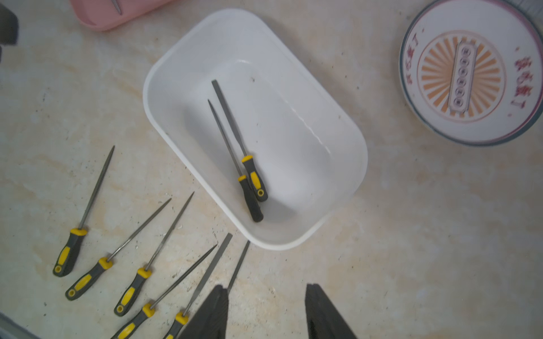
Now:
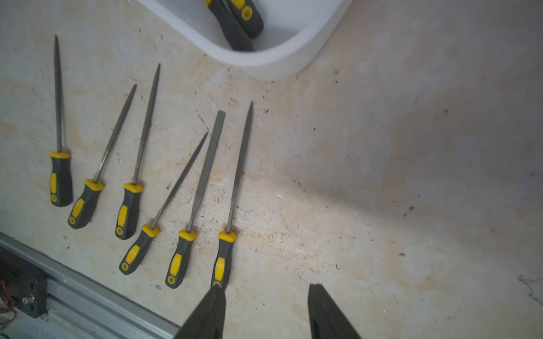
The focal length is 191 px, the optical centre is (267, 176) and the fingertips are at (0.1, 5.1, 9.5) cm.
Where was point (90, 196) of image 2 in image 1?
[99, 273]
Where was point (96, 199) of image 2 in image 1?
[100, 274]
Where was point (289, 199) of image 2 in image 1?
[263, 300]
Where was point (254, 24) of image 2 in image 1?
[263, 197]
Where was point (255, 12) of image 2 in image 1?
[265, 192]
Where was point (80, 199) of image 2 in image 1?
[87, 274]
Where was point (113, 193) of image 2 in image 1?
[119, 272]
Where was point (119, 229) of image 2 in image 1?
[120, 307]
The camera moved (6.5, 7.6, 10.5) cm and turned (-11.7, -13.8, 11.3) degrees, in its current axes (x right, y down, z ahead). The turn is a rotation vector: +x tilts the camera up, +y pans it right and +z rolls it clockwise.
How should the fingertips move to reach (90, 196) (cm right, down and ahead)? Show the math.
Match in image 1: (99, 273)
Lens distortion: small
Corrected for the turn = (99, 273) rotated by (11.7, 13.8, -11.3) degrees = (190, 238)
Disparity in x = 190 - 90 = 100 px
Pixels from centre = 190 - 267 = -77 px
Depth = (focal length * move right - pixels from centre * move ahead) / disparity = (191 * 6.5 - (-77) * 10.5) / 100 = (1241.5 - (-808.5)) / 100 = 2050 / 100 = 20.5 cm
Right of the camera ≈ -19.1 cm
Down from the camera ≈ 2.0 cm
Offset = (right, down, depth) - fingertips = (-19.1, 2.0, 20.5) - (0.1, 5.1, 9.5) = (-19.2, -3.1, 11.0) cm
Would closing now pinch that exact spot? no
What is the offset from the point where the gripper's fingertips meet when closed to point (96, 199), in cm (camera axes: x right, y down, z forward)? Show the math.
Match in image 1: (100, 274)
Lens distortion: small
Corrected for the turn = (100, 274) rotated by (11.7, 13.8, -11.3) degrees = (191, 239)
Disparity in x = 191 - 96 = 95 px
Pixels from centre = 191 - 267 = -76 px
Depth = (focal length * move right - pixels from centre * move ahead) / disparity = (191 * 6.5 - (-76) * 10.5) / 95 = (1241.5 - (-798)) / 95 = 2039.5 / 95 = 21.5 cm
Right of the camera ≈ -19.4 cm
Down from the camera ≈ 2.4 cm
Offset = (right, down, depth) - fingertips = (-19.4, 2.4, 21.5) - (0.1, 5.1, 9.5) = (-19.5, -2.7, 12.0) cm
Would closing now pinch that exact spot? no
